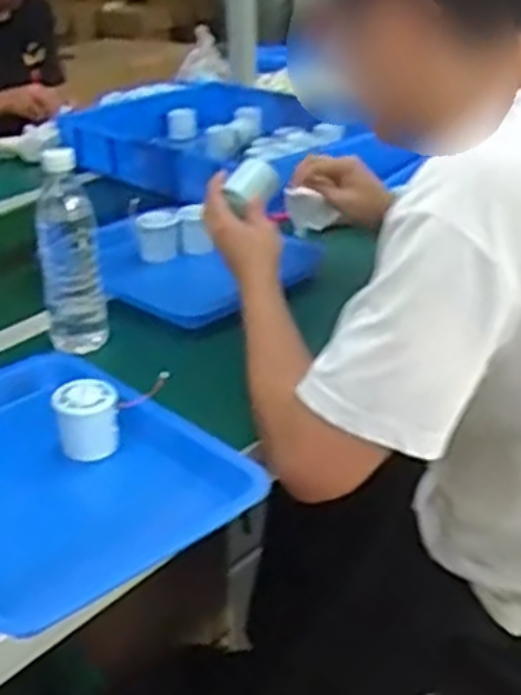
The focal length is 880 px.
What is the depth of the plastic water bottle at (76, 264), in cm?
98.8
